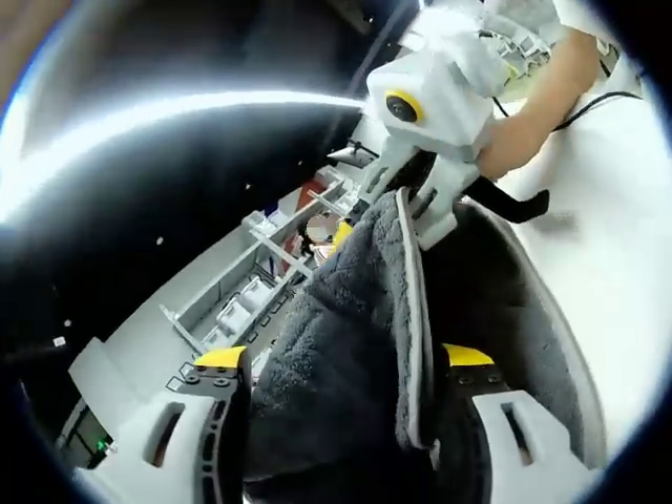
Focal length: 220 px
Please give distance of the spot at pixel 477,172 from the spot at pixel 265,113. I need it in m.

3.18 meters

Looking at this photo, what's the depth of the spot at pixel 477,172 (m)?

0.11 meters

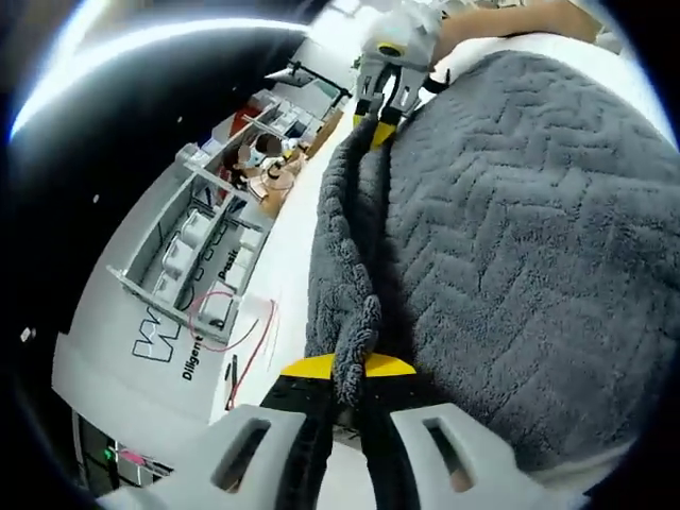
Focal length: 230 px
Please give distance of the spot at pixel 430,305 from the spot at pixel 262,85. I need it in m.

5.65 meters

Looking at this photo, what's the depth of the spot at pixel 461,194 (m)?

0.11 meters

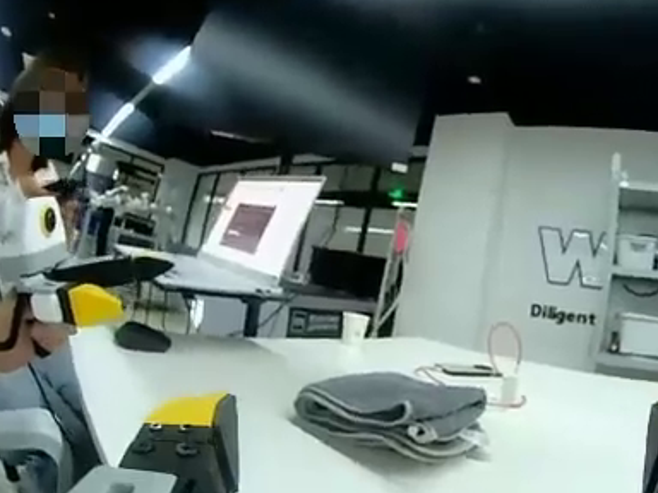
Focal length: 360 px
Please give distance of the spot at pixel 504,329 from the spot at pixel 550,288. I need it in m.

0.50 meters

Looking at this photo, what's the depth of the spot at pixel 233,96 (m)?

0.73 meters

